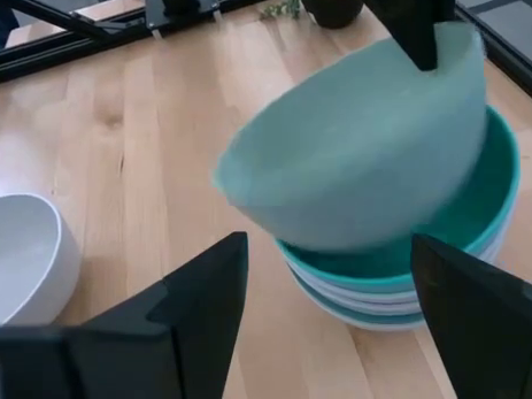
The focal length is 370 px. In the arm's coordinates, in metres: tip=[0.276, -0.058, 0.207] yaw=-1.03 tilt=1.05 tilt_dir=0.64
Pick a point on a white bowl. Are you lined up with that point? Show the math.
White bowl: pixel (5, 247)
Going straight down, the gripper lands at: (362, 395)
Offset right in the image ≈ -0.336 m
Offset up in the image ≈ 0.130 m
Image right, in the arm's axes = (cos(yaw), sin(yaw)) = (cos(-1.03), sin(-1.03)) = (0.515, -0.857)
Image up, in the arm's axes = (-sin(yaw), cos(yaw)) = (0.857, 0.515)
Move = offset right × image right + offset up × image up = -0.336 × (0.515, -0.857) + 0.130 × (0.857, 0.515) = (-0.062, 0.355) m
Target = tip + move = (0.276, -0.058) + (-0.062, 0.355) = (0.214, 0.297) m
Distance to move = √((-0.062)² + 0.355²) = 0.360 m
Lined up (within 0.02 m)? 0.360 ≥ 0.02, so no
